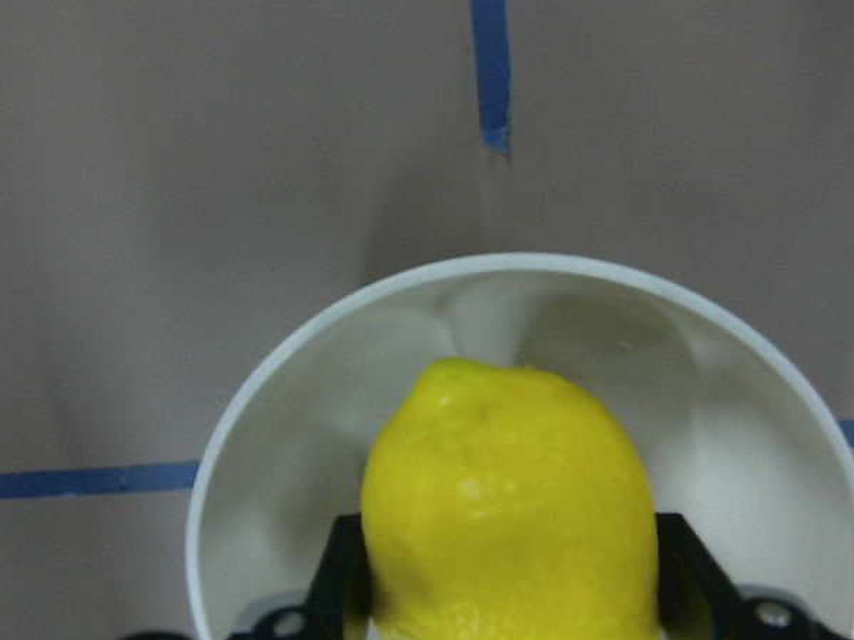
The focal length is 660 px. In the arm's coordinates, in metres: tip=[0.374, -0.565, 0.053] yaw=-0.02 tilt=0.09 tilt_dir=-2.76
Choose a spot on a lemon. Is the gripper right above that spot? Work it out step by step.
Lemon: at (508, 520)
Going straight down, the gripper lands at: (507, 545)
Offset right in the image ≈ 0.001 m
Offset up in the image ≈ 0.017 m
Image right, in the arm's axes = (cos(yaw), sin(yaw)) = (cos(-0.02), sin(-0.02)) = (1.000, -0.020)
Image up, in the arm's axes = (-sin(yaw), cos(yaw)) = (0.020, 1.000)
Move = offset right × image right + offset up × image up = 0.001 × (1.000, -0.020) + 0.017 × (0.020, 1.000) = (0.001, 0.017) m
Goal = tip + move = (0.374, -0.565) + (0.001, 0.017) = (0.375, -0.548) m
Distance to move = √(0.001² + 0.017²) = 0.017 m
Lined up (within 0.02 m)? 0.017 < 0.02, so yes
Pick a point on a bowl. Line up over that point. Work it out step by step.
Bowl: at (743, 448)
Going straight down, the gripper lands at: (507, 545)
Offset right in the image ≈ 0.062 m
Offset up in the image ≈ 0.017 m
Image right, in the arm's axes = (cos(yaw), sin(yaw)) = (cos(-0.02), sin(-0.02)) = (1.000, -0.020)
Image up, in the arm's axes = (-sin(yaw), cos(yaw)) = (0.020, 1.000)
Move = offset right × image right + offset up × image up = 0.062 × (1.000, -0.020) + 0.017 × (0.020, 1.000) = (0.062, 0.016) m
Goal = tip + move = (0.374, -0.565) + (0.062, 0.016) = (0.436, -0.549) m
Distance to move = √(0.062² + 0.016²) = 0.064 m
Lined up already (within 0.02 m)? 0.064 ≥ 0.02, so no
